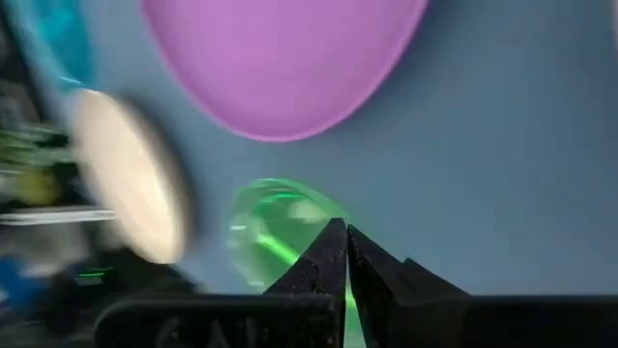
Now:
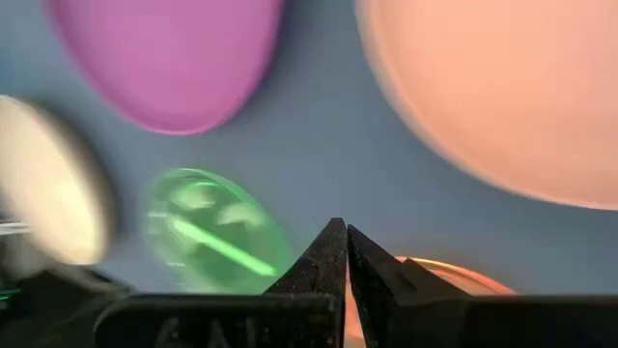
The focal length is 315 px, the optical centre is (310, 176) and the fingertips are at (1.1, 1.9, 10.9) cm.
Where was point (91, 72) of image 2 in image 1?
[179, 69]
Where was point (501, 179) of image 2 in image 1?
out of view
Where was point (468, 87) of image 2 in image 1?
out of view
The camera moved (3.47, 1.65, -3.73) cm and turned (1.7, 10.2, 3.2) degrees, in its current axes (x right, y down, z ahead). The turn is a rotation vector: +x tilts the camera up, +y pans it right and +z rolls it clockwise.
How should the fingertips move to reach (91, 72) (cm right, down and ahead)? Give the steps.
Match in image 1: (179, 69)
Lens distortion: small, but the parallax is too slight for a reliable depth
Depth ≈ 23.1 cm
Right of the camera ≈ -16.3 cm
Down from the camera ≈ -7.8 cm
Offset = (right, down, depth) - fingertips = (-16.3, -7.8, 23.1) - (1.1, 1.9, 10.9) = (-17.4, -9.7, 12.2) cm
Between the fingers? no
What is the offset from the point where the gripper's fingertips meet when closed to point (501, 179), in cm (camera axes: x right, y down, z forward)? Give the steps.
Match in image 1: out of view, so can't triangulate
Depth ≈ 15.2 cm
Right of the camera = (x - centre x) × depth / focal length = (501 - 310) × 15.2 / 315 = 9.2 cm
Down from the camera = (y - centre y) × depth / focal length = (179 - 176) × 15.2 / 315 = 0.1 cm
Offset = (right, down, depth) - fingertips = (9.2, 0.1, 15.2) - (1.1, 1.9, 10.9) = (8.1, -1.8, 4.3) cm
Between the fingers? no
